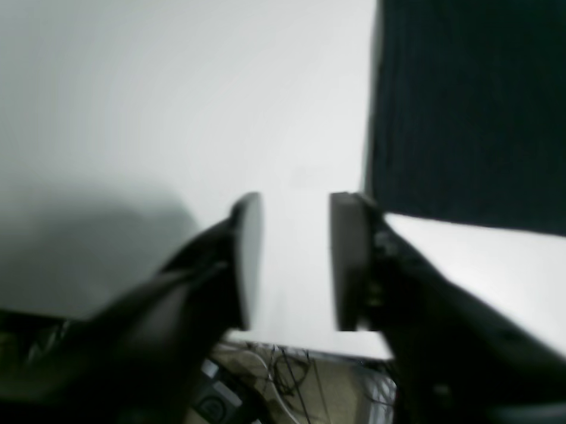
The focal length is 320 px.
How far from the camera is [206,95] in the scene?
21.0 centimetres

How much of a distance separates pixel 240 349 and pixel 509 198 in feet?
2.397

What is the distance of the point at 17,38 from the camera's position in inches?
8.30

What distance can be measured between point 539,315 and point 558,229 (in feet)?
0.183

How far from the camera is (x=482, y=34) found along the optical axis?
0.734 feet

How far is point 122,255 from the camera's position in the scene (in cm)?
18.4

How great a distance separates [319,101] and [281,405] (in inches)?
30.15

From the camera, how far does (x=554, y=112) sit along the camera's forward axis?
0.209 metres

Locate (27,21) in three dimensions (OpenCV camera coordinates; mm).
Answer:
(-163, -122, 214)

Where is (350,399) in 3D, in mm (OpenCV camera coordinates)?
(165, 453, 765)

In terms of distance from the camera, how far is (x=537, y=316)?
17.5 cm

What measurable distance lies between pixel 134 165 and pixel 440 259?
0.617 feet

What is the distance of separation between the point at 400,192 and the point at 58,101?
0.709 ft

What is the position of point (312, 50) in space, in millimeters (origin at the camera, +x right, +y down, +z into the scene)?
(21, -110, 221)

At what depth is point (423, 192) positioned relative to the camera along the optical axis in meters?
0.193

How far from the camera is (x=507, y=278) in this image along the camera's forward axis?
7.12 inches

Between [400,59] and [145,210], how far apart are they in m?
0.192

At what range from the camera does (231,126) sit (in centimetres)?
20.5
